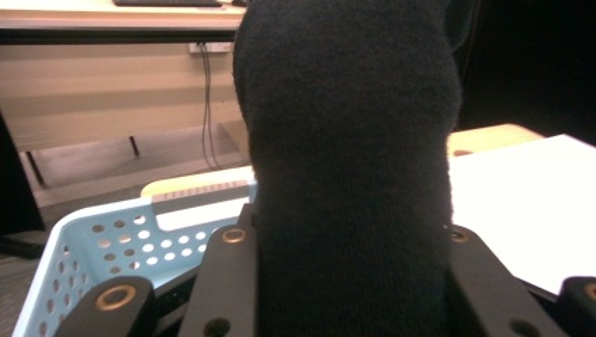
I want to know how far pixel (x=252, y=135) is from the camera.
The depth is 6.8 cm.
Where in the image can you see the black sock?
(x=347, y=174)
